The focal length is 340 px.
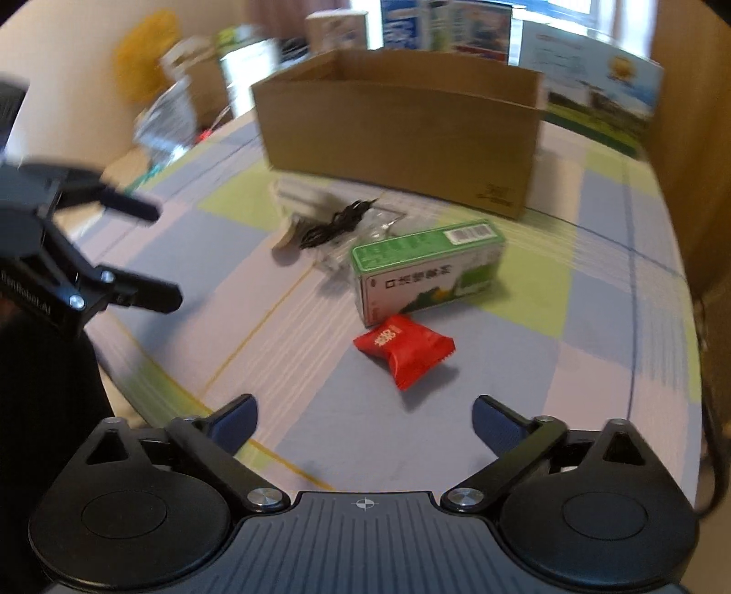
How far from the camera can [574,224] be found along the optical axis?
0.33 m

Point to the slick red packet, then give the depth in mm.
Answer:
(405, 347), 214 mm

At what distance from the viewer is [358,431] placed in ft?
0.71

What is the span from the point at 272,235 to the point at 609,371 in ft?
1.12

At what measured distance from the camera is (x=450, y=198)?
0.35m

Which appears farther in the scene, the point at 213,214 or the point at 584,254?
the point at 213,214

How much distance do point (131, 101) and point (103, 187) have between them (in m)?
1.68

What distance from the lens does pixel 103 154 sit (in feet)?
4.01

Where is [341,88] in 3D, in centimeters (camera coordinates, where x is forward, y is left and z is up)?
(29.6, 2.4, 23.4)

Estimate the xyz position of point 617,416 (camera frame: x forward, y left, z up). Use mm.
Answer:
(199, -191, -76)

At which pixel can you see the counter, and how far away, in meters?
(594, 365), 0.228 meters

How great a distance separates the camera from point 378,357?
24.8 centimetres

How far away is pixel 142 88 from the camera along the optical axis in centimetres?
109.4

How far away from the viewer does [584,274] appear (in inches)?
11.27

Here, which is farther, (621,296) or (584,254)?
(584,254)

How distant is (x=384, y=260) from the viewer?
0.746 feet

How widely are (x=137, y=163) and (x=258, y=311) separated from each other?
150.4 cm

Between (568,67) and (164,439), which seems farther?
(568,67)

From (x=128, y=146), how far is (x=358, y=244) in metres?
1.81
